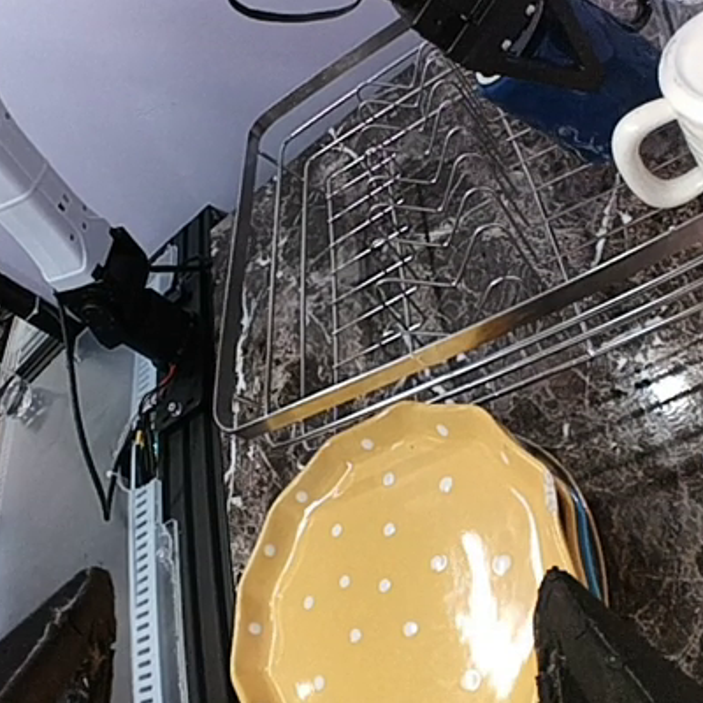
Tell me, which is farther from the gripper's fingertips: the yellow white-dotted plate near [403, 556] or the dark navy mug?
the dark navy mug
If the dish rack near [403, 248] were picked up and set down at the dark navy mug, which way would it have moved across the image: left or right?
right
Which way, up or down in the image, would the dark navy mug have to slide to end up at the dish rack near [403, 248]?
down
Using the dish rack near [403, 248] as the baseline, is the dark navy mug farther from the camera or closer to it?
closer
